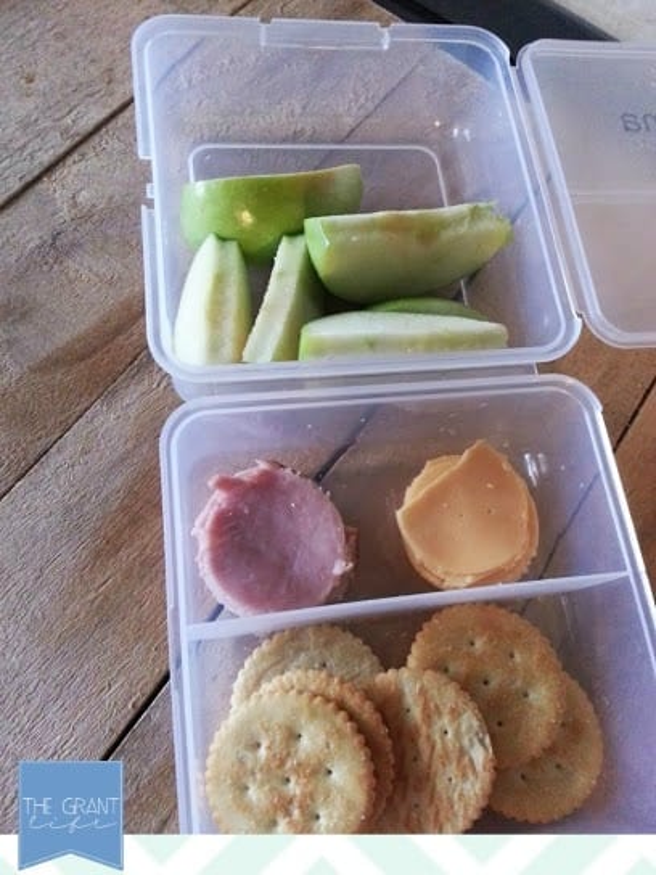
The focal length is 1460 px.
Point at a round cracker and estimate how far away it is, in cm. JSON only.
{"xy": [290, 768], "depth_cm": 39.3}
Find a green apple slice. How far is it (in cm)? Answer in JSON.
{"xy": [396, 335], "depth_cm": 44.4}
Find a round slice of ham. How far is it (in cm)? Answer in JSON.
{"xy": [272, 542], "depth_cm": 42.7}
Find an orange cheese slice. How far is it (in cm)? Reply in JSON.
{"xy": [468, 520], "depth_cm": 43.3}
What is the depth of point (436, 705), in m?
0.401
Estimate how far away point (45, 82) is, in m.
0.504
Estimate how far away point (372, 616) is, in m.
0.423
